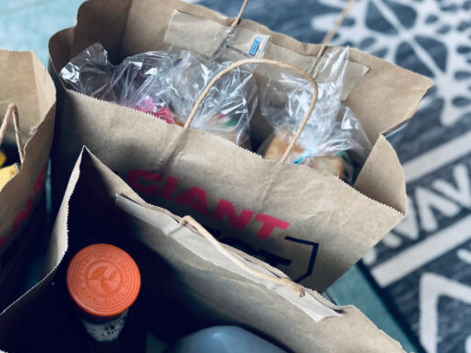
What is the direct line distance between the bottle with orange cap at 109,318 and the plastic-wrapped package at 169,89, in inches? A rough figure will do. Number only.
9
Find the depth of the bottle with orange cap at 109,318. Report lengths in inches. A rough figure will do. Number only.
25
